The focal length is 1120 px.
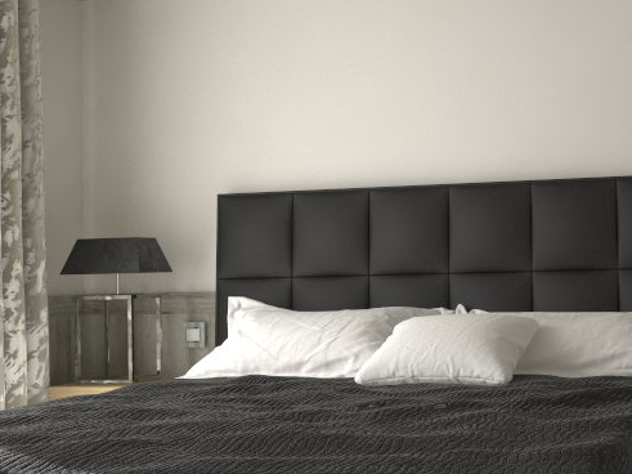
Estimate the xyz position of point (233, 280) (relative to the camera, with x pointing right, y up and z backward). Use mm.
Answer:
(-394, -211, -5673)

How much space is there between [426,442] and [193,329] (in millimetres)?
3185

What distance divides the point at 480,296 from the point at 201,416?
194 cm

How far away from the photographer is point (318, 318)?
505 centimetres

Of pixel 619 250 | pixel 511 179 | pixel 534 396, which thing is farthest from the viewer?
pixel 511 179

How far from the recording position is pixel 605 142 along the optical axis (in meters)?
5.08

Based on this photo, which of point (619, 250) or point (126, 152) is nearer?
point (619, 250)

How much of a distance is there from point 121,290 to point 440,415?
304 cm

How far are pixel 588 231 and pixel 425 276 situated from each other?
807 millimetres

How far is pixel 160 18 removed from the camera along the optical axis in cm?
602

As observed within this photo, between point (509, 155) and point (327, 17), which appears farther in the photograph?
point (327, 17)

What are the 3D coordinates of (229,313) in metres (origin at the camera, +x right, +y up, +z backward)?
(-0.40, -0.37, -5.58)

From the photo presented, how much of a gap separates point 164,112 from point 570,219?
223 centimetres

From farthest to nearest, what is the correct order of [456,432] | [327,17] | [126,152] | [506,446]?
[126,152]
[327,17]
[456,432]
[506,446]

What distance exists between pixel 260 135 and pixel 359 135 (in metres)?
0.53

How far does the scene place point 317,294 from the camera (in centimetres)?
547

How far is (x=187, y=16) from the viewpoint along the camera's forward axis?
5.95m

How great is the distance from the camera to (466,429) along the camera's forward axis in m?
3.03

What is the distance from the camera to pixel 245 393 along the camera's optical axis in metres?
4.25

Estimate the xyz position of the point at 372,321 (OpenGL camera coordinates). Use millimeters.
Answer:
(250, -369, -4957)

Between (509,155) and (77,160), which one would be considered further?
(77,160)

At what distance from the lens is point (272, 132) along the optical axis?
5749mm

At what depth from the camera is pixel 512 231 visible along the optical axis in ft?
16.7
